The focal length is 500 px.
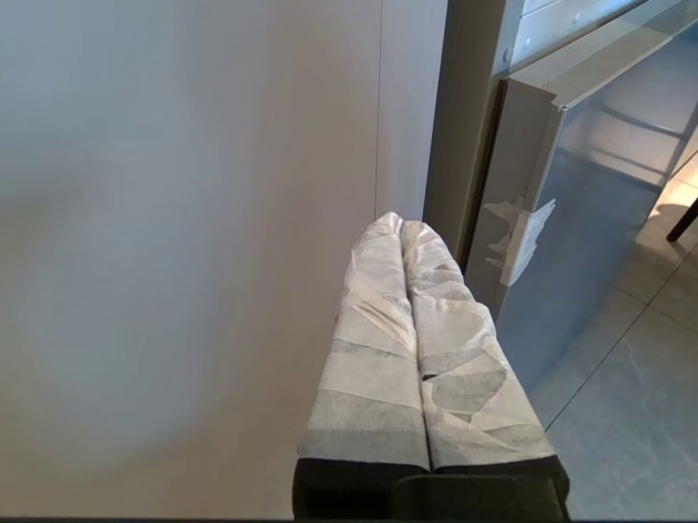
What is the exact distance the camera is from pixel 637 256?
4.364ft

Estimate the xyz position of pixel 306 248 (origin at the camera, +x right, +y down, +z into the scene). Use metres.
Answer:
(-0.031, -0.009, 0.357)

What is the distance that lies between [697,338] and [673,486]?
0.393 meters

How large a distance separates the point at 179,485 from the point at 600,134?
0.463m

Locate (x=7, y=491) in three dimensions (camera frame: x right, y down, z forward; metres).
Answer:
(-0.185, 0.124, 0.267)

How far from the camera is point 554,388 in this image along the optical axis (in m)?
1.058

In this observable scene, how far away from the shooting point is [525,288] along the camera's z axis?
52.7 centimetres

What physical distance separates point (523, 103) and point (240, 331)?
0.273 metres

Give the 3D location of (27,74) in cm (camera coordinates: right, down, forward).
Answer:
(-11.5, -6.7, 17.8)

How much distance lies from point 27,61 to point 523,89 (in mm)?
321

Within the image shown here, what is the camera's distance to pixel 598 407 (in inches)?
40.42

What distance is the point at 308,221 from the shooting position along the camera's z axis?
1.124 ft

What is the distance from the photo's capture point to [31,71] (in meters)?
0.178

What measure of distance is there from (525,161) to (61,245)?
333mm

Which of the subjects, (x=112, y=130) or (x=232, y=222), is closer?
(x=112, y=130)

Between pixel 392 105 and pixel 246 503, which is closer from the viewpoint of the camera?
pixel 392 105

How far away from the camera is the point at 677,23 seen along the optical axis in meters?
0.464

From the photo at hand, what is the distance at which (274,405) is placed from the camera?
1.455 ft

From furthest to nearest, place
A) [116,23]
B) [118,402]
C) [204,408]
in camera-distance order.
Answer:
[204,408]
[118,402]
[116,23]

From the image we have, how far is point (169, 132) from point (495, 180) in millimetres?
299

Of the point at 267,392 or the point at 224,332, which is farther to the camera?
the point at 267,392

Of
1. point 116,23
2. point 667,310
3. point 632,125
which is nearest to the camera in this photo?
point 116,23

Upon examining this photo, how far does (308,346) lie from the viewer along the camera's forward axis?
0.435 m
